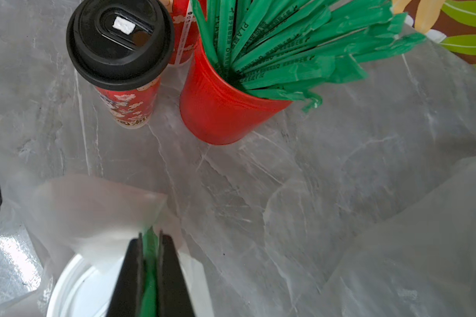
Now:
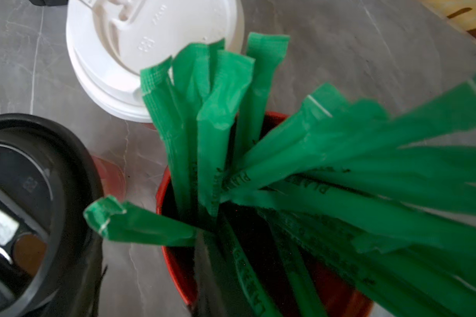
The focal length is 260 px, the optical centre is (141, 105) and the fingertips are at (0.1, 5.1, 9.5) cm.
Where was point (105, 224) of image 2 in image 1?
out of view
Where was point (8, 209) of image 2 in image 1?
[129, 19]
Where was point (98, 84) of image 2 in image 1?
out of view
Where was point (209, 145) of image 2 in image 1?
out of view
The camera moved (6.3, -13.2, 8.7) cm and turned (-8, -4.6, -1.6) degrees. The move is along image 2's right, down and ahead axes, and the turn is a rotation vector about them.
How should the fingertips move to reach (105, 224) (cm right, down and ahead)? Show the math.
In image 1: out of view, so can't triangulate
Depth by eye: about 8.1 cm
Right of the camera: about -1.1 cm
Down from the camera: about 3.5 cm
From the fingertips = (right, down, depth) - fingertips = (-1.1, 3.5, 8.1) - (0.1, 5.1, 9.5) = (-1.2, -1.6, -1.4) cm
Would closing now pinch that exact spot? no
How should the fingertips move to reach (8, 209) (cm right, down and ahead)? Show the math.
In image 1: (129, 19)
Lens distortion: small, but non-square pixels can throw off triangulation
Depth by eye: about 10.8 cm
Right of the camera: about -5.5 cm
Down from the camera: about 4.0 cm
From the fingertips = (right, down, depth) - fingertips = (-5.5, 4.0, 10.8) - (0.1, 5.1, 9.5) = (-5.6, -1.1, 1.3) cm
Would closing now pinch that exact spot? no
